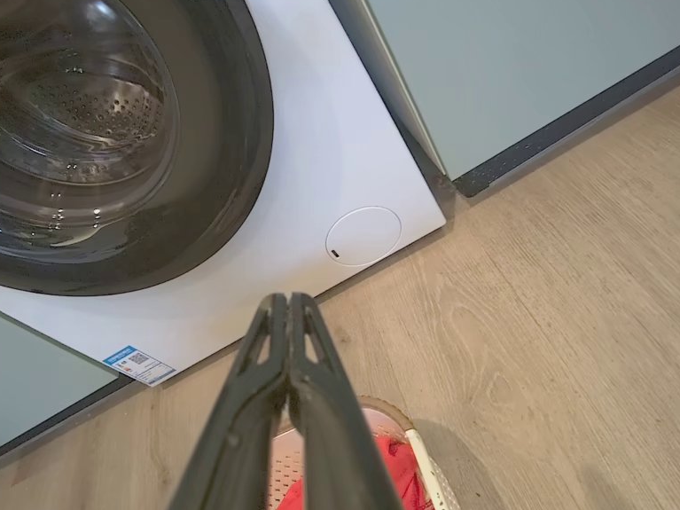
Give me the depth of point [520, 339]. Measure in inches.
21.7 inches

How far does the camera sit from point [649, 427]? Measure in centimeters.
44.6 centimeters

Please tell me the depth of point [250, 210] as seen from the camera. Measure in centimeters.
51.8 centimeters

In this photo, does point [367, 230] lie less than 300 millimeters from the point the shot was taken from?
no

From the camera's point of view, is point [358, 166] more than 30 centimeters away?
yes

